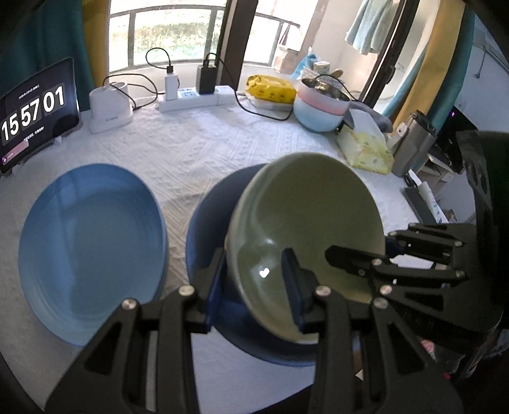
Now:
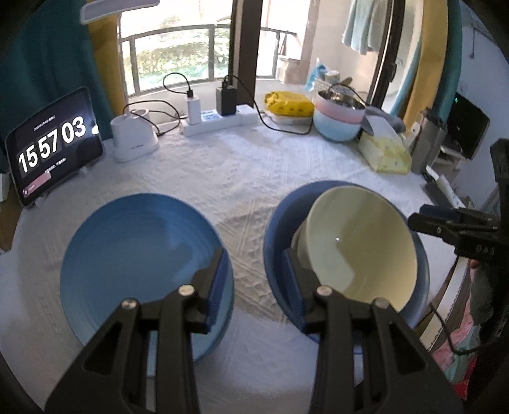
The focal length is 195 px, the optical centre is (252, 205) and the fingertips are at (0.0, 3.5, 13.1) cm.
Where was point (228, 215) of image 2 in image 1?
[182, 192]
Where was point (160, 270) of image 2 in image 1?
[107, 242]
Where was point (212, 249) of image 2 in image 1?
[155, 226]
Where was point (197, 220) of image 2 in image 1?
[144, 194]
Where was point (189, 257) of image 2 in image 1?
[135, 232]
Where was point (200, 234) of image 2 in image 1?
[146, 208]
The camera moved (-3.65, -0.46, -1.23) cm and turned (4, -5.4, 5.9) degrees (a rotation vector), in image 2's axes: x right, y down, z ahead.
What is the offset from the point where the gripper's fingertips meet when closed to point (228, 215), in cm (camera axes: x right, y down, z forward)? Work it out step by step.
In image 1: (182, 192)
Lens distortion: too large to triangulate
Depth ≈ 25.8 cm
Right of the camera = (x - centre x) × depth / focal length = (228 - 252) × 25.8 / 195 = -3.2 cm
Down from the camera = (y - centre y) × depth / focal length = (215 - 205) × 25.8 / 195 = 1.3 cm
Offset = (right, down, depth) - fingertips = (-3.2, 1.3, 25.8) - (0.0, 3.5, 13.1) = (-3.2, -2.2, 12.7) cm
Between the fingers? no
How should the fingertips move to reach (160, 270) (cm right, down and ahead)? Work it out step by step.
In image 1: (107, 242)
Lens distortion: too large to triangulate
Depth ≈ 19.1 cm
Right of the camera ≈ -10.3 cm
Down from the camera ≈ 7.2 cm
Offset = (right, down, depth) - fingertips = (-10.3, 7.2, 19.1) - (0.0, 3.5, 13.1) = (-10.3, 3.7, 6.0) cm
Between the fingers? no
